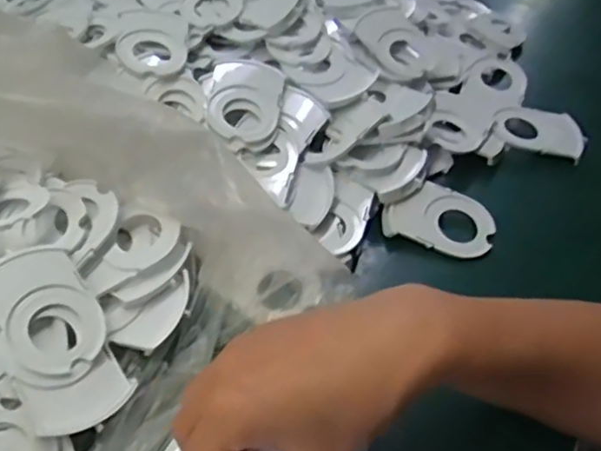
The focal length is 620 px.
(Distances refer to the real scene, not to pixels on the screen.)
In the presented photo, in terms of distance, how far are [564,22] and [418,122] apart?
0.40 metres

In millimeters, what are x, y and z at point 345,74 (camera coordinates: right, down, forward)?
(36, -123, 499)

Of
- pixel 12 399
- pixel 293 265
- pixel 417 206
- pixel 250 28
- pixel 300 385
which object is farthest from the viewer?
pixel 250 28

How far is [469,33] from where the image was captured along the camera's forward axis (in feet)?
2.04

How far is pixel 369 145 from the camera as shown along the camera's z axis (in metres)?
0.47

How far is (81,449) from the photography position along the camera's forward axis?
324 millimetres

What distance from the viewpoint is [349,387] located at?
256 millimetres

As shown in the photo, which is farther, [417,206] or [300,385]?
[417,206]

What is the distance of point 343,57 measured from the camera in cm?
50.7

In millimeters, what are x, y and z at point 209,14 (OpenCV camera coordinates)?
(-77, -178, 513)

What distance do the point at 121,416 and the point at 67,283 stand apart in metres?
0.08

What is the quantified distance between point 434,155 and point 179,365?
0.27 m

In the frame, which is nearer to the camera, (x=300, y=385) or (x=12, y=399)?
(x=300, y=385)

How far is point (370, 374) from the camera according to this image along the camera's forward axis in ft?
0.84

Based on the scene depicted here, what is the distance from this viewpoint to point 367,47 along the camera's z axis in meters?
0.52

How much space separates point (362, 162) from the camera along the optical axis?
457 millimetres

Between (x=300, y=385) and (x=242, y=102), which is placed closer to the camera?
(x=300, y=385)

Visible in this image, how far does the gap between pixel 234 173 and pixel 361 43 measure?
20.8cm

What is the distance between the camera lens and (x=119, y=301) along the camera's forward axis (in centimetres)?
37.2

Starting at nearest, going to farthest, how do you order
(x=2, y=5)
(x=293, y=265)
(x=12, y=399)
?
1. (x=12, y=399)
2. (x=293, y=265)
3. (x=2, y=5)

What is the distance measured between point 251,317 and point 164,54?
8.81 inches

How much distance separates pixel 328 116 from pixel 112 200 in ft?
0.58

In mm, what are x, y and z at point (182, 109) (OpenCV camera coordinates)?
(-89, -89, 463)
